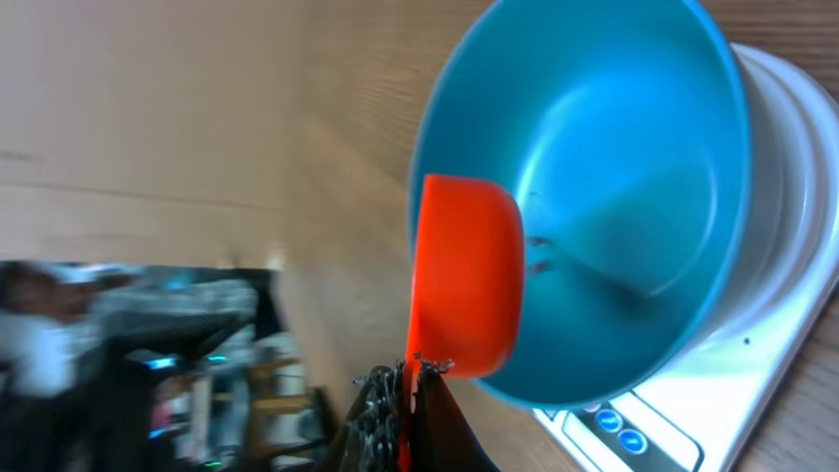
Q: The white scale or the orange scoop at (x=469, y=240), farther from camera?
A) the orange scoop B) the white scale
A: B)
